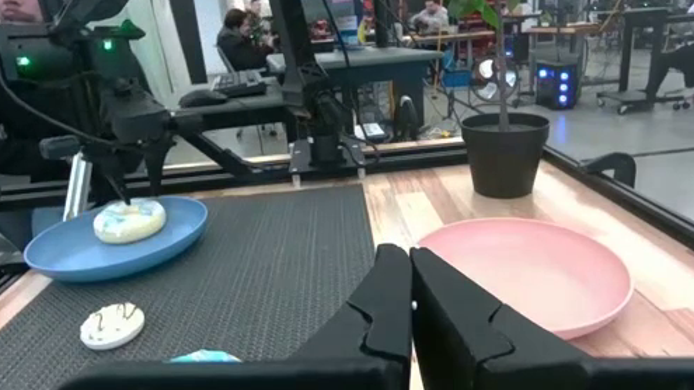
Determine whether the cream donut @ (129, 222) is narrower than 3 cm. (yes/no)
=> no
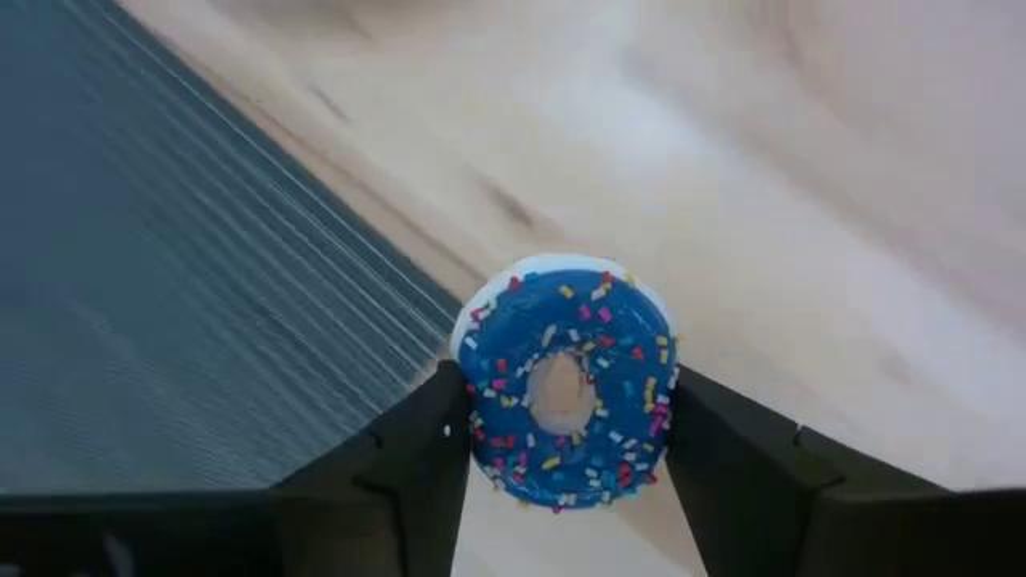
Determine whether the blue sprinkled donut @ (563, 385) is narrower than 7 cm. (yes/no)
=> yes
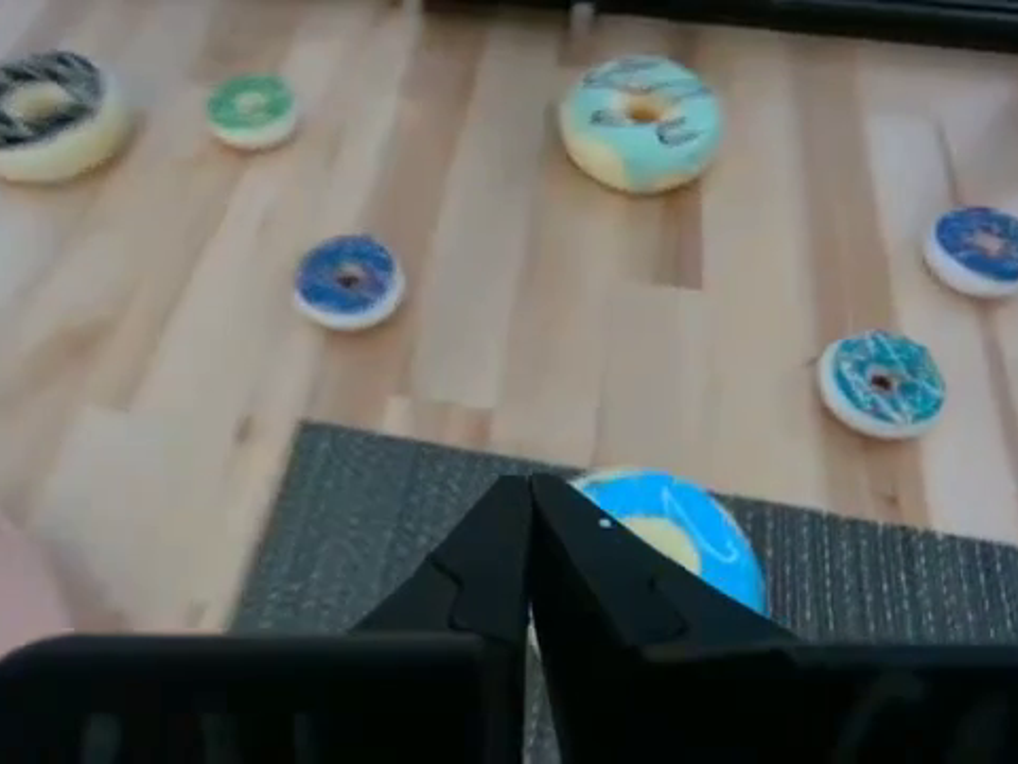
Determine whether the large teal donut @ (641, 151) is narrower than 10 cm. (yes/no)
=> yes
